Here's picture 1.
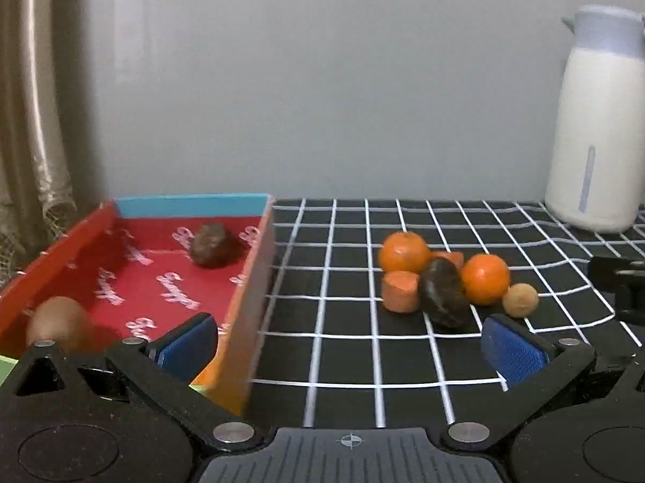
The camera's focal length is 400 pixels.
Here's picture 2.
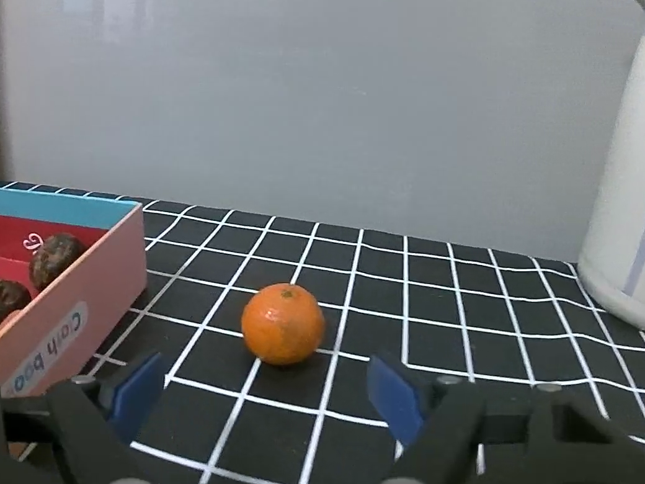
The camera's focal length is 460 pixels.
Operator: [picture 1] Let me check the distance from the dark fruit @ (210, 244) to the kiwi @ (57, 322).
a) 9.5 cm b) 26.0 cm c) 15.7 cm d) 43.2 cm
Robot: c)
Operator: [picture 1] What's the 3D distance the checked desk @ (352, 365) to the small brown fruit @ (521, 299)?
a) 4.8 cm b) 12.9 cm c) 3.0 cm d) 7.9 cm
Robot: b)
